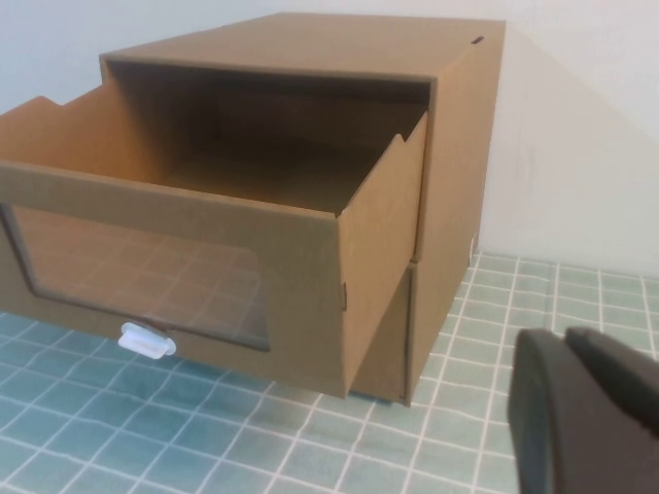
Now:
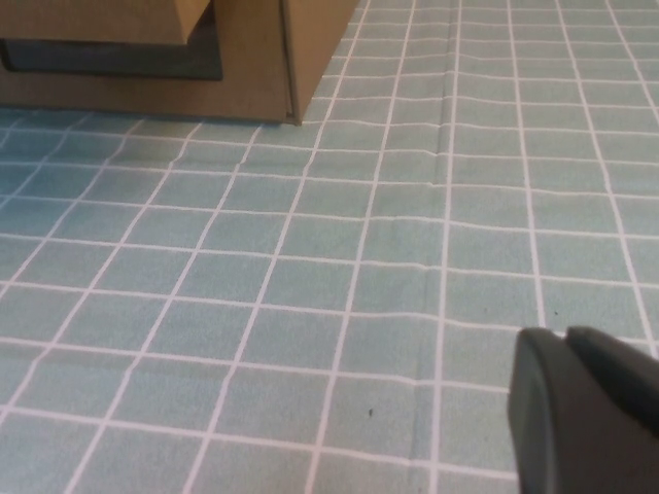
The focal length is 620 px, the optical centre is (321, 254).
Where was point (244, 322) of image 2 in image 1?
out of view
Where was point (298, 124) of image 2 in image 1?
[407, 405]
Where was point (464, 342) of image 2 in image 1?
out of view
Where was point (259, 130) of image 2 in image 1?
[374, 406]
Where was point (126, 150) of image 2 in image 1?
[262, 410]
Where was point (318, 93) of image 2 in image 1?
[426, 372]
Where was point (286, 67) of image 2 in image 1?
[405, 364]
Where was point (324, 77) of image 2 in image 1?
[431, 355]
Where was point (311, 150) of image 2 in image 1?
[418, 438]
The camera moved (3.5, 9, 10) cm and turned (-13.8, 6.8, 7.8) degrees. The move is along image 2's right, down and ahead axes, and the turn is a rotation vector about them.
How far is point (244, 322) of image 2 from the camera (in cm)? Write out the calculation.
Match in image 1: out of view, so can't triangulate
Estimated depth ≈ 31.5 cm
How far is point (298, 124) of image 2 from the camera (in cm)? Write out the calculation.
Match in image 1: (407, 405)
Lens distortion: small
Without the rotation = (407, 405) rotated by (13.8, -6.8, -7.8) degrees = (340, 245)
Parallax in y = 245 - 124 = 121 px
Pixels from centre = 245 - 254 = -9 px
Depth = (focal length · move down - pixels from centre · move ahead) / parallax = (620 · 9 - (-9) · 10) / 121 = (5580 - (-90)) / 121 = 5670 / 121 = 46.9 cm
